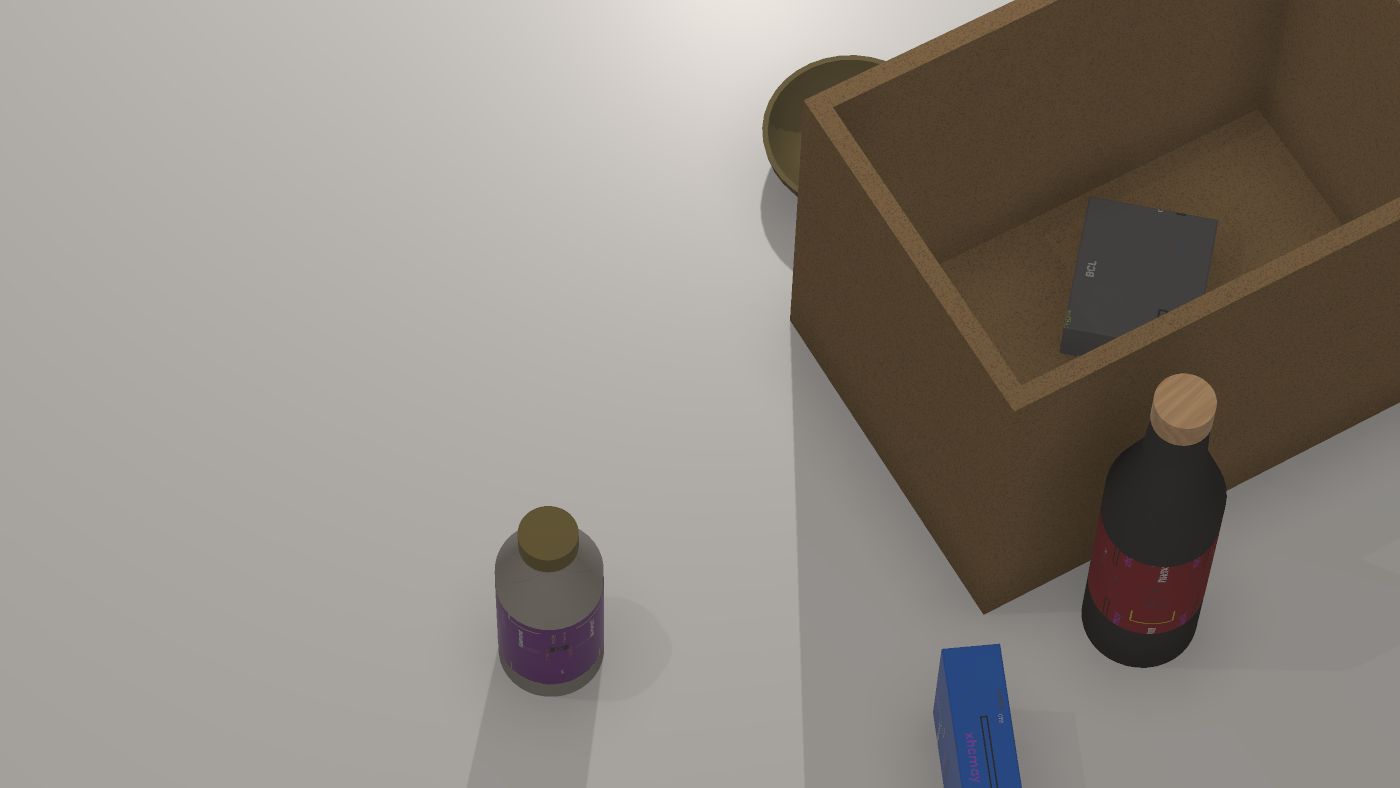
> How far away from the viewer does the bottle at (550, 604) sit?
In camera coordinates, the bottle at (550, 604) has a depth of 7.8 ft.
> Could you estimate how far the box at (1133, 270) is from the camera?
The depth at the box at (1133, 270) is 8.4 ft.
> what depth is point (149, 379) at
The distance from the camera to point (149, 379) is 8.4 ft.
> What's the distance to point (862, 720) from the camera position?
In this image, the depth of point (862, 720) is roughly 8.1 ft.
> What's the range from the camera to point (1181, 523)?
The distance between the lens and point (1181, 523) is 7.7 ft.
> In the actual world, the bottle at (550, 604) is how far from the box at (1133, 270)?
The distance separating the bottle at (550, 604) and the box at (1133, 270) is roughly 1.3 ft.
